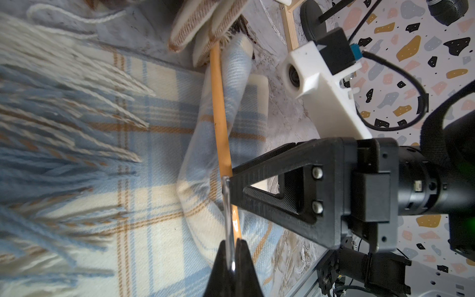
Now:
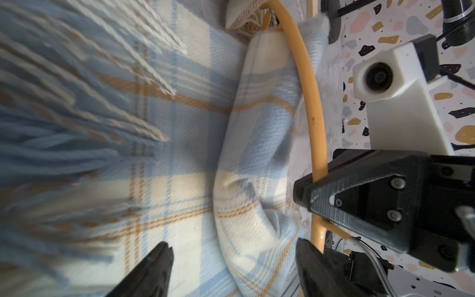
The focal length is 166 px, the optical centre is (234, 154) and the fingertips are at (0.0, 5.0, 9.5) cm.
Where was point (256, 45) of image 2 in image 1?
[206, 75]
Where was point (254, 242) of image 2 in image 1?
[213, 236]
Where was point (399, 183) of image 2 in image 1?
[317, 172]
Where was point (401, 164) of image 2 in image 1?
[315, 152]
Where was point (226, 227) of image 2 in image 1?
[191, 225]
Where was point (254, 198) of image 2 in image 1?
[204, 199]
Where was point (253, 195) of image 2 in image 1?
[203, 197]
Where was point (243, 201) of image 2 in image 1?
[196, 202]
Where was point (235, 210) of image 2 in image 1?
[192, 210]
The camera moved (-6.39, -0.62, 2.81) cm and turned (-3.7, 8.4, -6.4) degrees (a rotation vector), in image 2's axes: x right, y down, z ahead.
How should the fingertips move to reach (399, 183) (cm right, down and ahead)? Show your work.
In image 1: (317, 172)
Lens distortion: small
Corrected for the turn = (317, 172) rotated by (3.7, -8.4, 6.4) degrees = (286, 168)
Disparity in x = 286 - 399 = -113 px
Pixels from centre = 286 - 234 = 52 px
Depth = (focal length · move right - pixels from centre · move ahead) / disparity = (166 · (-6.39) - 52 · 2.81) / (-113) = (-1060.74 - 146.12) / (-113) = -1206.86 / (-113) = 10.7 cm
Right of the camera ≈ 10.6 cm
Down from the camera ≈ 1.7 cm
From the fingertips = (right, down, depth) - fingertips = (10.6, 1.7, 10.7) - (0.0, 5.0, 9.5) = (10.6, -3.3, 1.2) cm
Would closing now pinch that exact spot? no
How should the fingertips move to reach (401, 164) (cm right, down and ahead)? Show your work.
In image 1: (315, 152)
Lens distortion: small
Corrected for the turn = (315, 152) rotated by (3.7, -8.4, 6.4) degrees = (287, 149)
Disparity in x = 287 - 401 = -114 px
Pixels from centre = 287 - 234 = 53 px
Depth = (focal length · move right - pixels from centre · move ahead) / disparity = (166 · (-6.39) - 53 · 2.81) / (-114) = (-1060.74 - 148.93) / (-114) = -1209.67 / (-114) = 10.6 cm
Right of the camera = (x - centre x) · depth / focal length = (401 - 234) · 10.6 / 166 = 10.7 cm
Down from the camera = (y - centre y) · depth / focal length = (164 - 154) · 10.6 / 166 = 0.6 cm
From the fingertips = (right, down, depth) - fingertips = (10.7, 0.6, 10.6) - (0.0, 5.0, 9.5) = (10.7, -4.4, 1.1) cm
Would closing now pinch that exact spot? no
